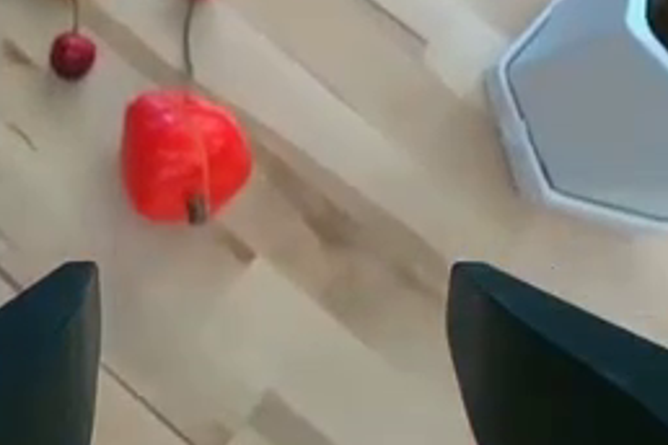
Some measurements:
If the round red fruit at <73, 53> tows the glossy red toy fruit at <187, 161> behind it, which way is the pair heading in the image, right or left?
left
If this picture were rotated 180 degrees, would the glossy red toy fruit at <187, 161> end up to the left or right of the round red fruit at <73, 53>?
left
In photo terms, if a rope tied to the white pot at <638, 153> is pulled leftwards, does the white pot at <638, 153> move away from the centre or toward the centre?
toward the centre
